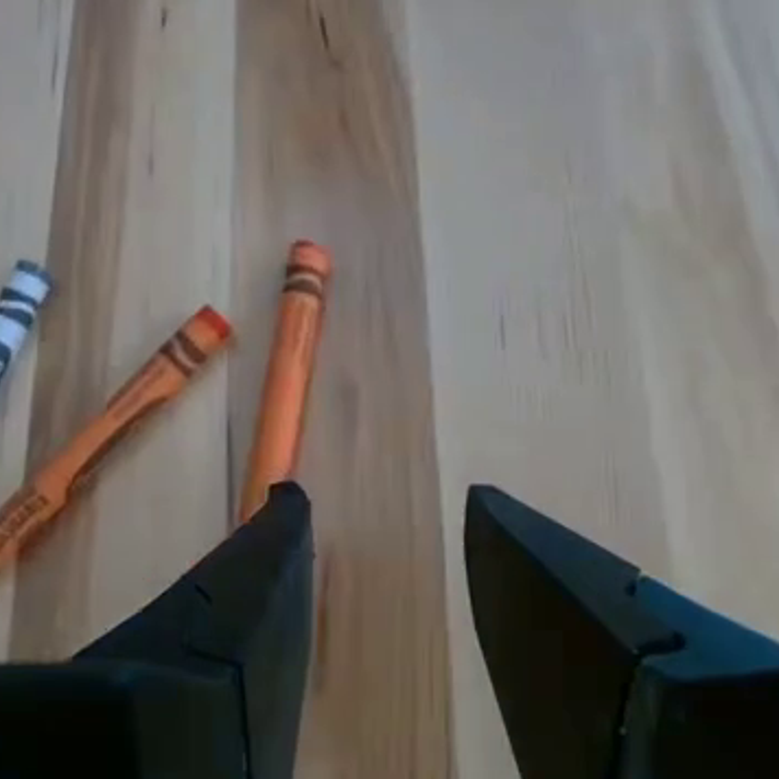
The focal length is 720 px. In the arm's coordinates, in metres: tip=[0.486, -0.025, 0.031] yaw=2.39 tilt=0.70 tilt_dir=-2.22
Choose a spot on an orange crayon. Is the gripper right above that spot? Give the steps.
Orange crayon: pixel (285, 394)
Where the gripper would land: (397, 545)
Offset right in the image ≈ -0.022 m
Offset up in the image ≈ 0.031 m
Image right, in the arm's axes = (cos(yaw), sin(yaw)) = (cos(2.39), sin(2.39)) = (-0.731, 0.683)
Image up, in the arm's axes = (-sin(yaw), cos(yaw)) = (-0.683, -0.731)
Move = offset right * image right + offset up * image up = -0.022 * (-0.731, 0.683) + 0.031 * (-0.683, -0.731) = (-0.005, -0.038) m
Target = tip + move = (0.486, -0.025) + (-0.005, -0.038) = (0.481, -0.063) m
Length of the move = sqrt((-0.005)^2 + (-0.038)^2) = 0.038 m
Lined up (within 0.02 m)? 0.038 >= 0.02, so no
